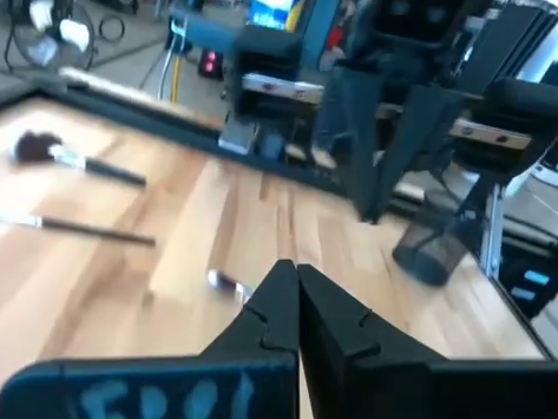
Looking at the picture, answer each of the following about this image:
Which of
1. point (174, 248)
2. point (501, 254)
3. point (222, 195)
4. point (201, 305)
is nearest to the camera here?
point (201, 305)

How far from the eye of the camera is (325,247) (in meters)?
0.489

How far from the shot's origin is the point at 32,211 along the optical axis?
1.161 ft

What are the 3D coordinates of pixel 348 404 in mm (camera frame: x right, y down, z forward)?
(11, 31, 62)

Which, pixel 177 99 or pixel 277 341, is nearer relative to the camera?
pixel 277 341

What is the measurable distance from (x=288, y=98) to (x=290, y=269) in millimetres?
160

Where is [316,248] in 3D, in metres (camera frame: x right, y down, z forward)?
(0.046, 0.049, 0.479)

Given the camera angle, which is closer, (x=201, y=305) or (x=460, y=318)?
(x=201, y=305)

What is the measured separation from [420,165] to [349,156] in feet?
0.126

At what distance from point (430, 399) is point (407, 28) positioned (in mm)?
220

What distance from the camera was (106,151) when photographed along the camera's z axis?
1.632 feet

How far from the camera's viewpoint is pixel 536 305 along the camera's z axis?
725mm

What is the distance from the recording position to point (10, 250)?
306mm

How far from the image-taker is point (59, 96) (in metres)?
0.564

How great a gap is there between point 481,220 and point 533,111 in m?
0.286

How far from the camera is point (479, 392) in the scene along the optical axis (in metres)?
0.037

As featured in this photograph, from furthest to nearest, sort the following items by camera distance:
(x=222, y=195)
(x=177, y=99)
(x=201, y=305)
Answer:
(x=177, y=99), (x=222, y=195), (x=201, y=305)

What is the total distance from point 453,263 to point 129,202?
40.8 cm

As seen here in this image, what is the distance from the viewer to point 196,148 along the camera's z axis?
0.600 meters

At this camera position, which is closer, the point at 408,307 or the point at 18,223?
the point at 18,223

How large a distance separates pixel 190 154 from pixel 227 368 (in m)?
0.568

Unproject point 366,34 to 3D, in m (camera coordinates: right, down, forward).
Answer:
(0.049, -0.099, 0.219)

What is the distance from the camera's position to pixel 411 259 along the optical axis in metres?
0.507
